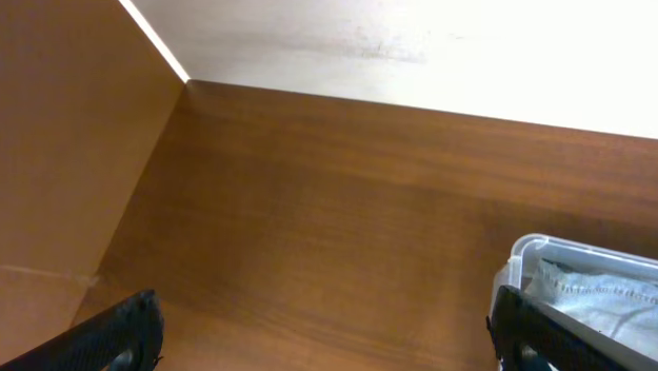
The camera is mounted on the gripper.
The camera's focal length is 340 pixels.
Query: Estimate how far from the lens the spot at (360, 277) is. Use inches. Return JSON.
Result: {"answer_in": 20.5}
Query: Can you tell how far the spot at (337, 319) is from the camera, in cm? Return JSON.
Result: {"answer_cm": 50.2}
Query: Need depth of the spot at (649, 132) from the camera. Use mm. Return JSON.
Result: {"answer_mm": 519}
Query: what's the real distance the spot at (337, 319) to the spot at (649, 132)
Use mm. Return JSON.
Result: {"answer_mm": 558}
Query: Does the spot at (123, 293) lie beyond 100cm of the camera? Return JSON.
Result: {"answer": false}
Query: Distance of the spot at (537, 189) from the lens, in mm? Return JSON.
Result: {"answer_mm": 528}
